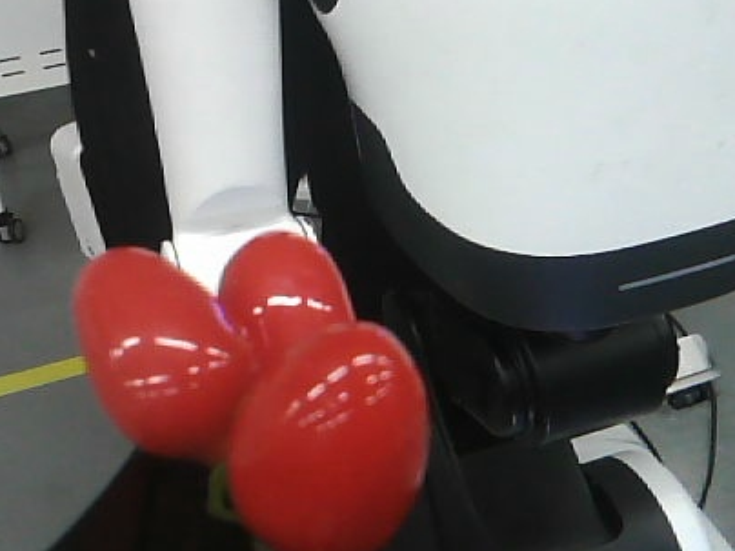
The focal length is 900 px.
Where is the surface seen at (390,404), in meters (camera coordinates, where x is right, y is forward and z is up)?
(0.002, 0.082, -0.012)

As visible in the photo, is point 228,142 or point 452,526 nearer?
point 452,526

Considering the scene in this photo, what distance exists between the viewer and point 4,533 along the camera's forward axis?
4.752 feet

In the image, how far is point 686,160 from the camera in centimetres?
48.5

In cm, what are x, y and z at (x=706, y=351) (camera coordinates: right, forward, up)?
(58.3, 162.0, -13.3)

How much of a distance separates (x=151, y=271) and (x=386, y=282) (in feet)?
1.786

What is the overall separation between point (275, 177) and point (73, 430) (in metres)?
1.250

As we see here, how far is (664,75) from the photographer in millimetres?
453

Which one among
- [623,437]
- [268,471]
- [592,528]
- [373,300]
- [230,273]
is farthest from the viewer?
[623,437]

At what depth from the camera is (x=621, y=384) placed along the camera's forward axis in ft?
2.200

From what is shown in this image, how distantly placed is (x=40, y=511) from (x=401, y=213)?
117.5cm

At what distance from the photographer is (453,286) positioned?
54.0cm

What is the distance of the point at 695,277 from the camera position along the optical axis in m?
0.534

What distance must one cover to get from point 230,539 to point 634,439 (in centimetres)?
102.8

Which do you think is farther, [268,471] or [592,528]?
[592,528]

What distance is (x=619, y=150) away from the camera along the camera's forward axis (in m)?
0.470

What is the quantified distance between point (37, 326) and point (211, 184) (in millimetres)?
1529

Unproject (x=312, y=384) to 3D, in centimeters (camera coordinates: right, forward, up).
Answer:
(-0.5, 8.1, -1.0)

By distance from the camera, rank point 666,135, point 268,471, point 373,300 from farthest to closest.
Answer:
point 373,300, point 666,135, point 268,471

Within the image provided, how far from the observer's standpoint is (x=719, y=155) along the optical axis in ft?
1.609

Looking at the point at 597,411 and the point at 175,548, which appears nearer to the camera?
the point at 175,548

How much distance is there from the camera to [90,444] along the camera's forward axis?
160.0 centimetres

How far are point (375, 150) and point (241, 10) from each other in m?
0.124
